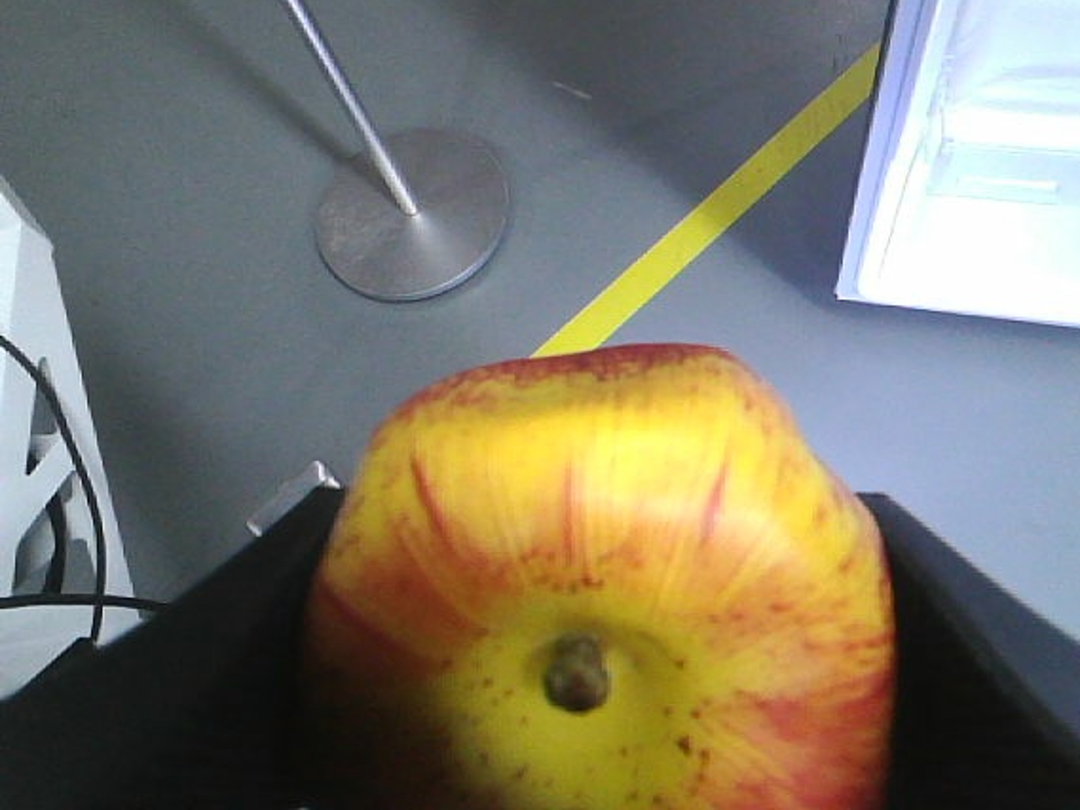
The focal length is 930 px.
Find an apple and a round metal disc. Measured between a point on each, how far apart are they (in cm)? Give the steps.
Apple: at (600, 592), depth ~ 8.9 cm
Round metal disc: at (390, 255), depth ~ 130.0 cm
Gap in the image plane ~ 33.1 cm
Depth gap = 130.0 - 8.9 = 121.1 cm
Straight-line distance = sqrt(gap in the image plane**2 + depth gap**2) = sqrt(33.1**2 + 121.1**2) = 125.5 cm
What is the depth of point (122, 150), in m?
1.49
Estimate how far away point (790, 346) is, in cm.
119.6
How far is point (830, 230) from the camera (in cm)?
126.1
